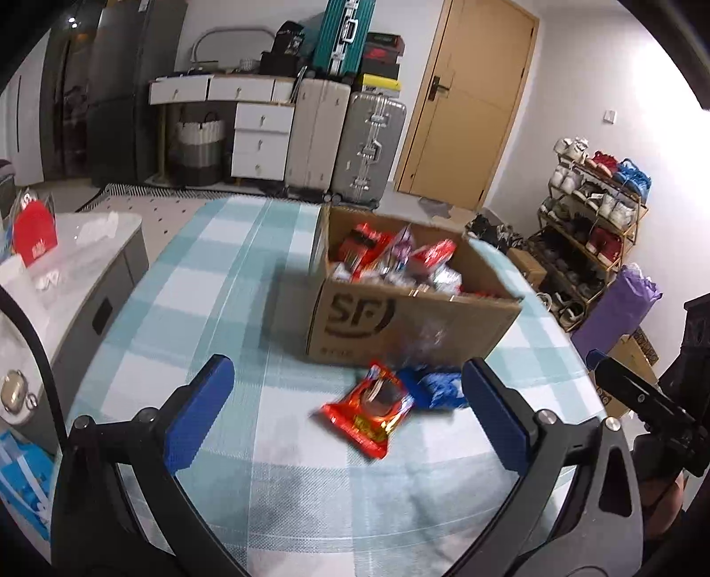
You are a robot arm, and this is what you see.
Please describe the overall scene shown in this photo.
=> The photo shows an indoor room in which an open gripper faces a surface covered with a checked cloth, where a cardboard box full of wrapped items stands with a few packets in front of it. Behind it are a white desk with drawers, several suitcases and a closed wooden door. A rack filled with shoes stands against the wall on the right.
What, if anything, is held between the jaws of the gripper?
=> Nothing; the jaws are open.
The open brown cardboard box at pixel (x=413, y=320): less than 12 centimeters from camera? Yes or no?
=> no
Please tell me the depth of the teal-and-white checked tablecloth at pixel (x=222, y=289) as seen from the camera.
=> 36.3 centimeters
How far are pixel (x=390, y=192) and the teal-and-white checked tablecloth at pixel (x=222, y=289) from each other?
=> 245.6 centimeters
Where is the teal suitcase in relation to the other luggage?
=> The teal suitcase is on top of the upright luggage near the back wall.
